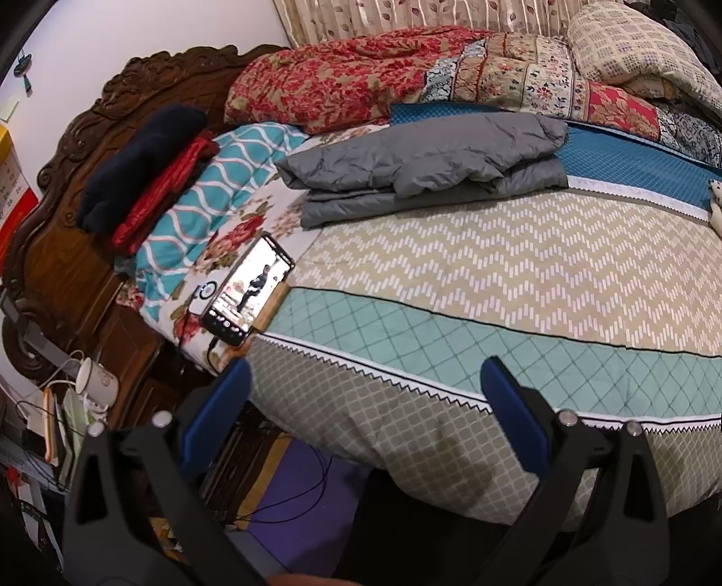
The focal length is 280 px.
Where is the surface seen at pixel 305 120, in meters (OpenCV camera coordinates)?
(-0.185, -0.511, 0.743)

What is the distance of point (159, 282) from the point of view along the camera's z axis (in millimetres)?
484

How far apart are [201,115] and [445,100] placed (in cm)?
66.1

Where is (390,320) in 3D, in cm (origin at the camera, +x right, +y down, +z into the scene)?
(2.8, 3.9, 29.6)

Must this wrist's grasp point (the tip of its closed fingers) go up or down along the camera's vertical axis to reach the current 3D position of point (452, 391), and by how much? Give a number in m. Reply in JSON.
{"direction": "down", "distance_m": 0.063}

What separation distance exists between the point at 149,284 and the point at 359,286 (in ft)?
1.606

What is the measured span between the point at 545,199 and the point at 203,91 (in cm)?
114.4

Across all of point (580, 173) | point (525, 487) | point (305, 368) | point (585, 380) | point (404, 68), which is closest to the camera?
point (525, 487)

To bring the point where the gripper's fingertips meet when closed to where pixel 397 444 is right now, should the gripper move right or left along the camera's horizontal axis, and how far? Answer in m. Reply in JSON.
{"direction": "right", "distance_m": 0.029}

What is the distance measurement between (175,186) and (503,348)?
712 mm

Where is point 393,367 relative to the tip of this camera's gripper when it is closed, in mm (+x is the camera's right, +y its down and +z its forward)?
(28, 45, 130)

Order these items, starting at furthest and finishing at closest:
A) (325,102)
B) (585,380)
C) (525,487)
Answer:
1. (325,102)
2. (585,380)
3. (525,487)

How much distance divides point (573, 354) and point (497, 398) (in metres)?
0.206

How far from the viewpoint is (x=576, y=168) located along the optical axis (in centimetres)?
37.7

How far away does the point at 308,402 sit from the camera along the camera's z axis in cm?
26.1

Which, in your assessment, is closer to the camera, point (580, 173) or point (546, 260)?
point (546, 260)

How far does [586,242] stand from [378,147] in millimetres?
348

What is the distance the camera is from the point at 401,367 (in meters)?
0.259

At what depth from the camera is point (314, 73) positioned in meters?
0.716

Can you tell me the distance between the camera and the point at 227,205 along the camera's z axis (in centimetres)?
62.0

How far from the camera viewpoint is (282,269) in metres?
0.400

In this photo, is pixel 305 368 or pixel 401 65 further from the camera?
pixel 401 65

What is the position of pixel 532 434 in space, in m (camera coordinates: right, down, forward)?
(0.048, 0.043, 0.061)

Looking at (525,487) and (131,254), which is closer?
(525,487)

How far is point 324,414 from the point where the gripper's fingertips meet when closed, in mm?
153

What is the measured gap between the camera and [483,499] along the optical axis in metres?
0.168

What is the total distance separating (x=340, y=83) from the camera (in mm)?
682
